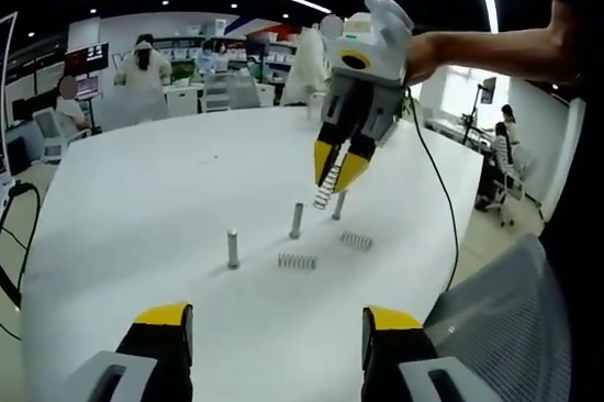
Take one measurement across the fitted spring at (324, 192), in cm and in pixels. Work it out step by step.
True span ≈ 5.0 cm
Edges: (318, 208), (336, 166)
Span in the image = √((336 − 318)² + (208 − 166)²) = 46 px
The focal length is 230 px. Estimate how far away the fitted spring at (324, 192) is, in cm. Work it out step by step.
Depth = focal length × true span / span in the image = 230 × 5.0 / 46 = 25.0 cm
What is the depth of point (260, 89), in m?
3.210
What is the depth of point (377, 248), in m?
0.352
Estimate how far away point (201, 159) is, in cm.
58.6
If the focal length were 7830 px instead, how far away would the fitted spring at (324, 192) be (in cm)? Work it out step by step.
Depth = focal length × true span / span in the image = 7830 × 5.0 / 46 = 851.1 cm
